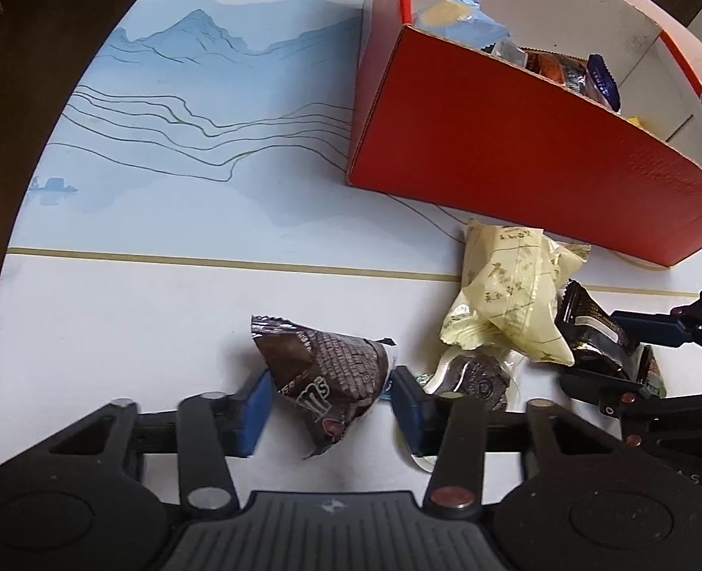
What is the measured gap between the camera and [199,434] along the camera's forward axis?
8.1 centimetres

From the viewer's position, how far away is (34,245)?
0.569 ft

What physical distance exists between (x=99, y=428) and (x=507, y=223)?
235mm

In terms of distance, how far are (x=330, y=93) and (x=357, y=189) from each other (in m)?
0.079

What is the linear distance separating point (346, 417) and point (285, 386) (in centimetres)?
2.4

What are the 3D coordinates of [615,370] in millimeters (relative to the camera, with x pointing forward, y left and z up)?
(193, -148, -48)

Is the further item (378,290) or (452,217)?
(452,217)

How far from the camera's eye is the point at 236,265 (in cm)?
19.5

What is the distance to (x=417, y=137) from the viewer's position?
18.3cm

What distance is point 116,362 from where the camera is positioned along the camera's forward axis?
16.5 cm

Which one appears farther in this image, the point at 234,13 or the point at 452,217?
the point at 234,13

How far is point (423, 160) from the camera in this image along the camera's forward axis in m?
0.199

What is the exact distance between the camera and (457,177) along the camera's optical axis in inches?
8.17

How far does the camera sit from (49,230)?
17.8cm

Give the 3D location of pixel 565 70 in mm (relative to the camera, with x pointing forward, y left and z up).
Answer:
(237, -154, 151)

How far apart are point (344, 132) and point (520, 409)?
18.8 cm

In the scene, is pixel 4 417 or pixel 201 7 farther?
pixel 201 7

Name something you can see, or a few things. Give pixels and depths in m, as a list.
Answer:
- red cardboard box (519,157): 0.184 m
- counter (126,329): 0.172 m
- pale yellow wrapped snack (508,296): 0.169 m
- black snack packet (589,335): 0.198 m
